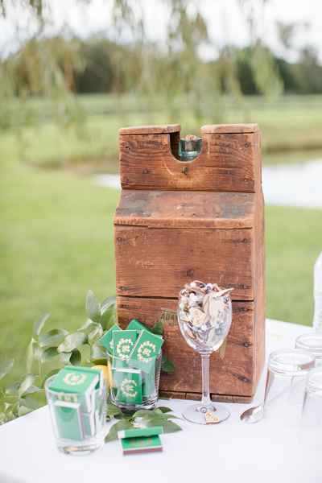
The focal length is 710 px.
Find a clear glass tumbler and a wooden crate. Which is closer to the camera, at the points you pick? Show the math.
Clear glass tumbler: at (78, 419), depth: about 89.8 cm
Wooden crate: at (193, 247), depth: about 105.2 cm
Compare the depths: 89.8 < 105.2
Answer: clear glass tumbler
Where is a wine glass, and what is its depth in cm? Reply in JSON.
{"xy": [204, 336], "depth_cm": 95.8}
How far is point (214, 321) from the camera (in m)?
0.949
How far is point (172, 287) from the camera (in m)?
1.067
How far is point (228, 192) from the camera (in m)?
1.061
